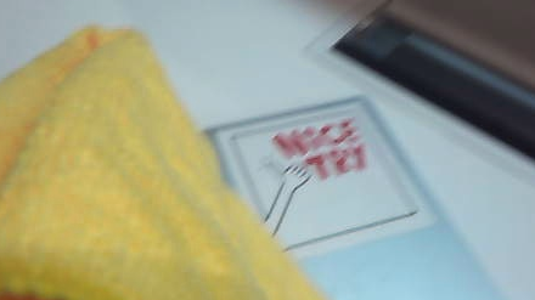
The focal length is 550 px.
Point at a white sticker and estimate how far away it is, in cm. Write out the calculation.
Pixel: (314, 176)
Endpoints: (240, 193), (392, 152)
Size in the image = sqrt((392 - 240)^2 + (193 - 152)^2) = 157 px
Physical size: about 8.8 cm
Depth = focal length * physical size / size in the image = 550 * 8.8 / 157 = 30.8 cm
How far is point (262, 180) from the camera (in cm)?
28.6
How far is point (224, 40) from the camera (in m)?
0.38
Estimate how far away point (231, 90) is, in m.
0.35
